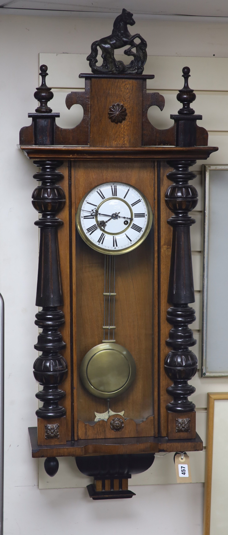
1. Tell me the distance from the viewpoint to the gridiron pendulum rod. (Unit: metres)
roughly 1.72 m
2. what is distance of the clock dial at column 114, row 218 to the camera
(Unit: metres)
roughly 1.66 m
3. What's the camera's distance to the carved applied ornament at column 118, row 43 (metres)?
roughly 1.63 m
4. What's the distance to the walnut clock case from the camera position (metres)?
roughly 1.71 m
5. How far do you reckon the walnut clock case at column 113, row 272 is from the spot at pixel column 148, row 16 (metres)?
roughly 0.67 m
